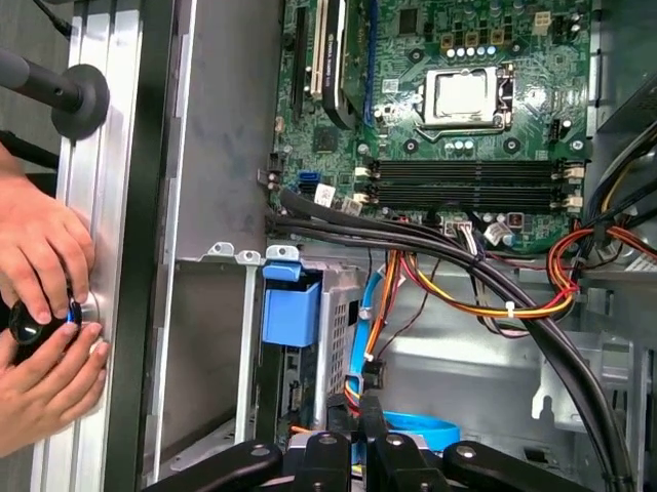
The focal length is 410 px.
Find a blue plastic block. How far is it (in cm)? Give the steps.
Position in the image: (291, 320)
Opposite edges: (263, 311), (318, 315)
Apparent size = sqrt((318 - 263)**2 + (315 - 311)**2) = 55 px
Actual size ~ 2.7 cm
Depth = focal length * actual size / apparent size = 410 * 2.7 / 55 = 20.1 cm
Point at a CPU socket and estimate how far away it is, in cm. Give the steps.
Position in the image: (462, 97)
Opposite edges: (423, 96), (512, 96)
Apparent size = 512 - 423 = 89 px
Actual size ~ 6.6 cm
Depth = focal length * actual size / apparent size = 410 * 6.6 / 89 = 30.4 cm
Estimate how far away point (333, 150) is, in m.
0.342
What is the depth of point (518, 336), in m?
0.273
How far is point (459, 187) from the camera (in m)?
0.308
